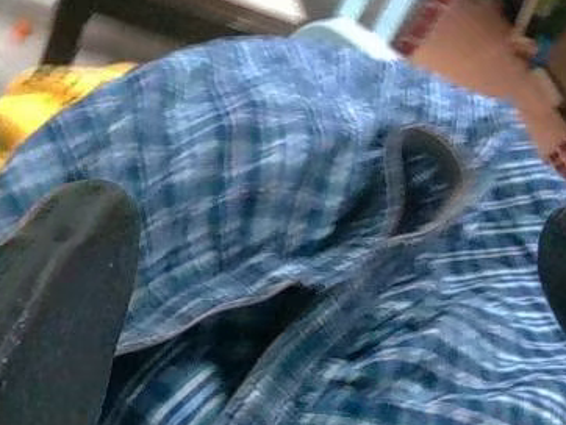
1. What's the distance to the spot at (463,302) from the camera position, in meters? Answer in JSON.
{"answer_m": 0.353}
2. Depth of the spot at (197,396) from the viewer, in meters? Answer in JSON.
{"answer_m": 0.234}
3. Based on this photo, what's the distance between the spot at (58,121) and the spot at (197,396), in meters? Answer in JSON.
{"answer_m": 0.130}
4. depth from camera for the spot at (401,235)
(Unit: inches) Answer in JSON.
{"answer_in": 10.9}
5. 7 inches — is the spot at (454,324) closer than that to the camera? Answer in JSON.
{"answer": false}
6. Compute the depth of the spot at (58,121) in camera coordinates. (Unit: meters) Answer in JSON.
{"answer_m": 0.275}
